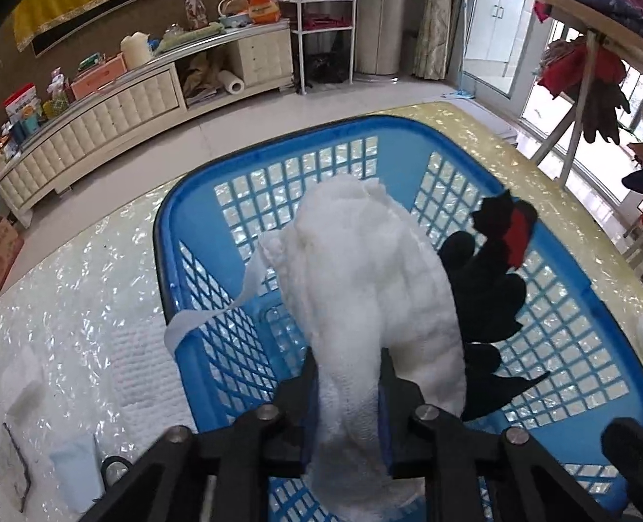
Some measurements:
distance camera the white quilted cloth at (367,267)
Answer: 113 mm
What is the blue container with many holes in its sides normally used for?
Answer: Holding or carrying laundry
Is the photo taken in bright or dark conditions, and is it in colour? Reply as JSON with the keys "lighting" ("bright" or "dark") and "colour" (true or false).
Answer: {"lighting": "bright", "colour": true}
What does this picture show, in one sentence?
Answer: A black gripper holds a white fluffy cloth over a blue plastic basket on a table, with a black and red glove beside the cloth and a long, low cabinet in the background.
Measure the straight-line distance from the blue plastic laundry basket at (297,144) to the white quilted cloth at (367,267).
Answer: 98 mm
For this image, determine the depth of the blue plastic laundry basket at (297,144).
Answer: 170 mm
